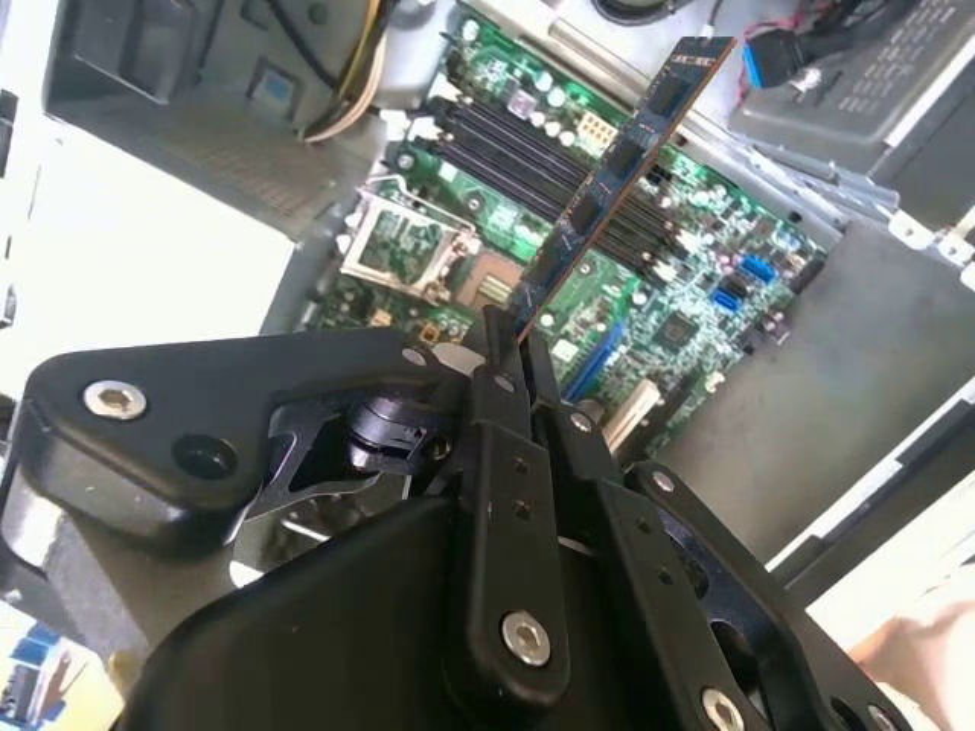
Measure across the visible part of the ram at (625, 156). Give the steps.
Physical size ≈ 8.1 cm
Opposite edges: (512, 313), (711, 38)
Apparent size = √((711 − 512)² + (313 − 38)²) = 339 px
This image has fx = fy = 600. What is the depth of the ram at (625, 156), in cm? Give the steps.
Depth = focal length × physical size ÷ apparent size = 600 × 8.1 ÷ 339 = 14.3 cm
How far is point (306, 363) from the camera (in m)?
0.09
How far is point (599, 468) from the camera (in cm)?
11.1
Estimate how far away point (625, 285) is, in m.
0.36
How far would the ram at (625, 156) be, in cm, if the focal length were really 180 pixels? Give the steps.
Depth = focal length × physical size ÷ apparent size = 180 × 8.1 ÷ 339 = 4.3 cm
